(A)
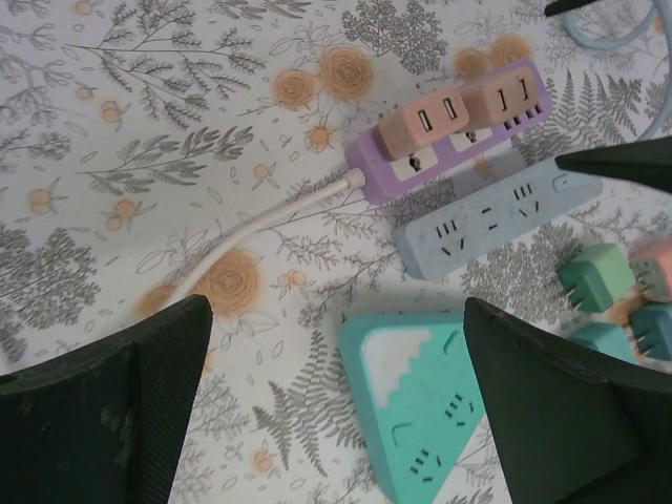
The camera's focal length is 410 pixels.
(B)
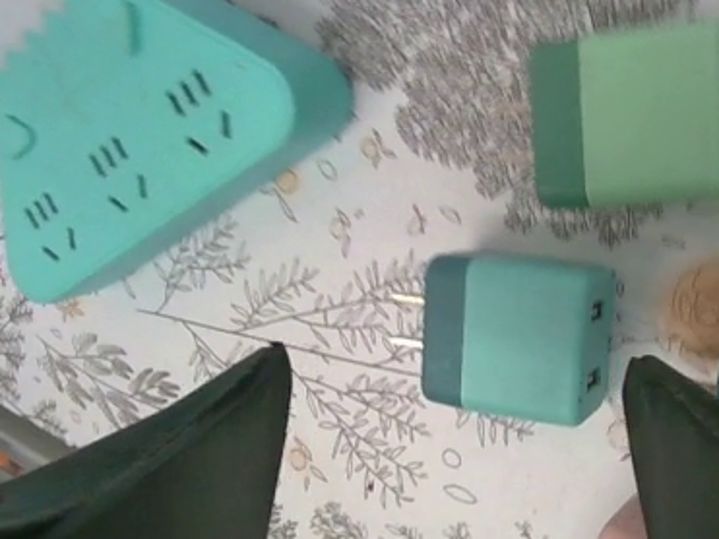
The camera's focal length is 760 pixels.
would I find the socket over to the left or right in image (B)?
Left.
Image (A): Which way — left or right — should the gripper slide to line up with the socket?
Right.
